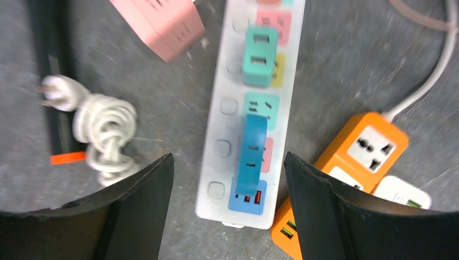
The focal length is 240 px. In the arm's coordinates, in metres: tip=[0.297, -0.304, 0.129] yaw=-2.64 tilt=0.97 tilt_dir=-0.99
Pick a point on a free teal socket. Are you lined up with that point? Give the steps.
Free teal socket: at (262, 37)
Going straight down, the gripper lands at: (235, 158)
Offset right in the image ≈ 0.022 m
Offset up in the image ≈ 0.097 m
Image right, in the arm's axes = (cos(yaw), sin(yaw)) = (cos(-2.64), sin(-2.64)) = (-0.877, -0.481)
Image up, in the arm's axes = (-sin(yaw), cos(yaw)) = (0.481, -0.877)
Move = offset right × image right + offset up × image up = 0.022 × (-0.877, -0.481) + 0.097 × (0.481, -0.877) = (0.027, -0.096) m
New position = tip + move = (0.297, -0.304) + (0.027, -0.096) = (0.324, -0.400) m
Length of the move = √(0.027² + (-0.096)²) = 0.100 m
Lined up (within 0.02 m)? 0.100 ≥ 0.02, so no
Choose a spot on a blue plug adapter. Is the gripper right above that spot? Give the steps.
Blue plug adapter: at (250, 147)
Going straight down, the gripper lands at: (235, 158)
Offset right in the image ≈ 0.012 m
Offset up in the image ≈ 0.008 m
Image right, in the arm's axes = (cos(yaw), sin(yaw)) = (cos(-2.64), sin(-2.64)) = (-0.877, -0.481)
Image up, in the arm's axes = (-sin(yaw), cos(yaw)) = (0.481, -0.877)
Move = offset right × image right + offset up × image up = 0.012 × (-0.877, -0.481) + 0.008 × (0.481, -0.877) = (-0.007, -0.013) m
New position = tip + move = (0.297, -0.304) + (-0.007, -0.013) = (0.290, -0.317) m
Length of the move = √((-0.007)² + (-0.013)²) = 0.015 m
Lined up (within 0.02 m)? 0.015 < 0.02, so yes
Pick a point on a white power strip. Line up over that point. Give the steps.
White power strip: at (250, 213)
Going straight down, the gripper lands at: (235, 158)
Offset right in the image ≈ 0.010 m
Offset up in the image ≈ -0.056 m
Image right, in the arm's axes = (cos(yaw), sin(yaw)) = (cos(-2.64), sin(-2.64)) = (-0.877, -0.481)
Image up, in the arm's axes = (-sin(yaw), cos(yaw)) = (0.481, -0.877)
Move = offset right × image right + offset up × image up = 0.010 × (-0.877, -0.481) + (-0.056) × (0.481, -0.877) = (-0.036, 0.044) m
New position = tip + move = (0.297, -0.304) + (-0.036, 0.044) = (0.261, -0.260) m
Length of the move = √((-0.036)² + 0.044²) = 0.057 m
Lined up to begin with (within 0.02 m)? 0.057 ≥ 0.02, so no
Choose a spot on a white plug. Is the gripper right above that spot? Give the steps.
White plug: at (66, 93)
Going straight down, the gripper lands at: (235, 158)
Offset right in the image ≈ -0.168 m
Offset up in the image ≈ 0.061 m
Image right, in the arm's axes = (cos(yaw), sin(yaw)) = (cos(-2.64), sin(-2.64)) = (-0.877, -0.481)
Image up, in the arm's axes = (-sin(yaw), cos(yaw)) = (0.481, -0.877)
Move = offset right × image right + offset up × image up = -0.168 × (-0.877, -0.481) + 0.061 × (0.481, -0.877) = (0.177, 0.027) m
New position = tip + move = (0.297, -0.304) + (0.177, 0.027) = (0.474, -0.277) m
Length of the move = √(0.177² + 0.027²) = 0.179 m
Lined up (within 0.02 m)? 0.179 ≥ 0.02, so no
